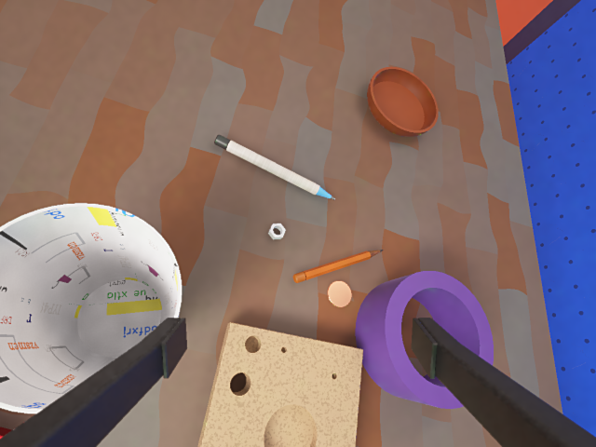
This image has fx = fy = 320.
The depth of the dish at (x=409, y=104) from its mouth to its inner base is 1.6 centimetres.
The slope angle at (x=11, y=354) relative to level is 85°.
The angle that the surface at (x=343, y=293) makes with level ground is 0°.
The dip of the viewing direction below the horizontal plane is 63°.
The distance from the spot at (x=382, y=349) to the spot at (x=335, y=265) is 8.1 centimetres.
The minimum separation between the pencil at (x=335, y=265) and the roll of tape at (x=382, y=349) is 2.6 centimetres.
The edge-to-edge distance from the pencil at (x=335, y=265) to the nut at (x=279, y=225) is 3.4 centimetres.
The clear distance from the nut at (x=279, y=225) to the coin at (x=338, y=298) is 6.2 centimetres.
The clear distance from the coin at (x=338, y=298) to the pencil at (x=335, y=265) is 1.0 centimetres.
